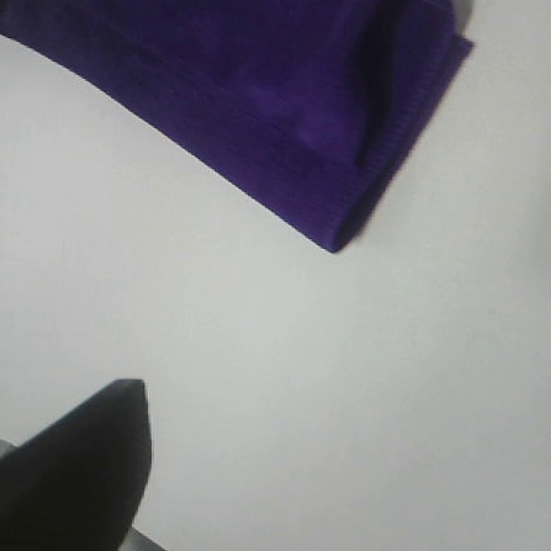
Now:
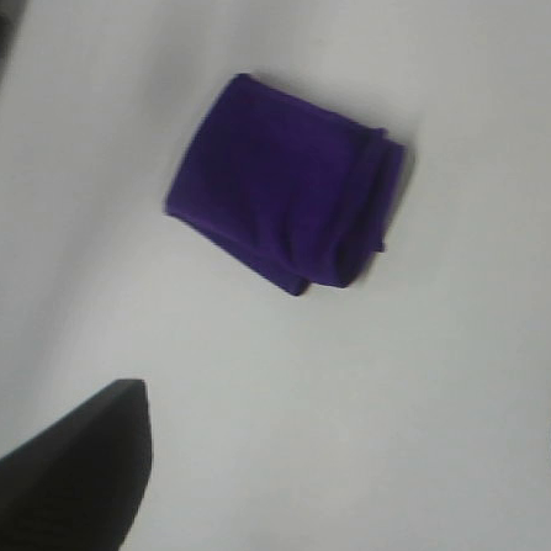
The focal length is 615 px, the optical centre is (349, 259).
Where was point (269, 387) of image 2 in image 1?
[246, 327]
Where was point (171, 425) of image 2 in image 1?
[133, 353]
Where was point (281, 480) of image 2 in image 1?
[268, 445]
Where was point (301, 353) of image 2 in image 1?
[287, 287]
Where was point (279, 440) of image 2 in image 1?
[263, 397]
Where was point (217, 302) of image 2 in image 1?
[169, 196]
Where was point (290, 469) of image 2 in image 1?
[278, 435]
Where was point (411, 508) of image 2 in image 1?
[438, 521]
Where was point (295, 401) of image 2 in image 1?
[281, 351]
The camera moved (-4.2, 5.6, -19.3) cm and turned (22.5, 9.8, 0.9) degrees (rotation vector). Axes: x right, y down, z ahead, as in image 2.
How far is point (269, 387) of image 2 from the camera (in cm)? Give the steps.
Match in image 1: (246, 327)
Lens distortion: small
With the camera's turn undone = (246, 327) rotated by (-22.5, -9.8, -0.9) degrees = (113, 612)
Shift in y = 612 − 387 = 225 px
Pixels from centre = 612 − 259 = 353 px
Depth = (focal length × move down − pixels from centre × move ahead) ÷ shift = (615 × 5.6 − 353 × (-19.3)) ÷ 225 = (3444 − (-6812.9)) ÷ 225 = 10256.9 ÷ 225 = 45.6 cm
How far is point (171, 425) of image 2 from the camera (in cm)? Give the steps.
Match in image 1: (133, 353)
Lens distortion: small
With the camera's turn undone = (133, 353) rotated by (-22.5, -9.8, -0.9) degrees = (-40, 660)
Shift in y = 660 − 425 = 235 px
Pixels from centre = 660 − 259 = 401 px
Depth = (focal length × move down − pixels from centre × move ahead) ÷ shift = (615 × 5.6 − 401 × (-19.3)) ÷ 235 = (3444 − (-7739.3)) ÷ 235 = 11183.3 ÷ 235 = 47.6 cm
